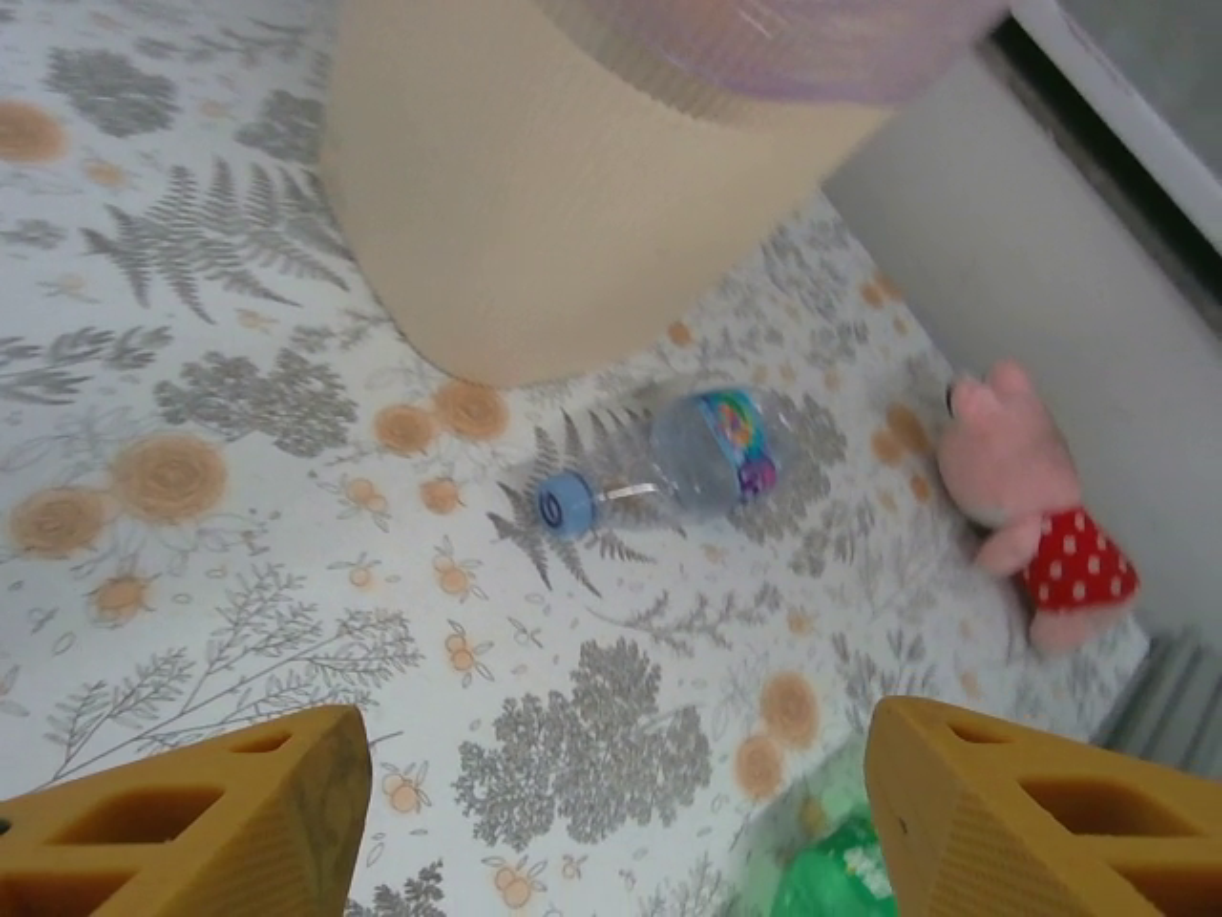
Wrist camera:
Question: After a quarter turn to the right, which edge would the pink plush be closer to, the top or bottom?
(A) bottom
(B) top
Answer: A

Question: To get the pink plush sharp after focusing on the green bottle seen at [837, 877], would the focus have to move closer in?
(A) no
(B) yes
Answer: A

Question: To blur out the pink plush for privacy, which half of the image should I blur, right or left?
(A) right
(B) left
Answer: A

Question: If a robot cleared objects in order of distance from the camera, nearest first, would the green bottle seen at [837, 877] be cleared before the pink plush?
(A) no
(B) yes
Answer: B

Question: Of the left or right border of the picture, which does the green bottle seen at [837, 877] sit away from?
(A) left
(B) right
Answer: A

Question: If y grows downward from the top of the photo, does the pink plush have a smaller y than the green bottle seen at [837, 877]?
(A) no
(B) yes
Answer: B

